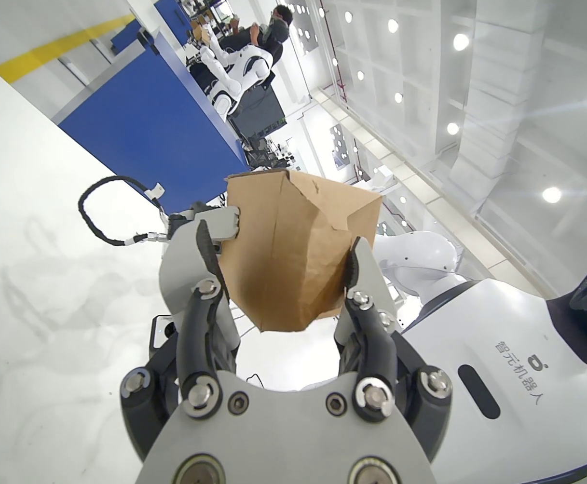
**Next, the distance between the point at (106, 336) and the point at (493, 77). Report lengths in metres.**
4.666 metres

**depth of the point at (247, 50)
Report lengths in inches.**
73.1 inches

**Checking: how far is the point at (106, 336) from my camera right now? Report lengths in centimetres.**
29.5 centimetres

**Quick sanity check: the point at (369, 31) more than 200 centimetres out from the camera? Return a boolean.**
true

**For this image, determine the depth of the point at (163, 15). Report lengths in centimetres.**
189.3 centimetres

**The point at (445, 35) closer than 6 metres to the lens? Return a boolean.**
true

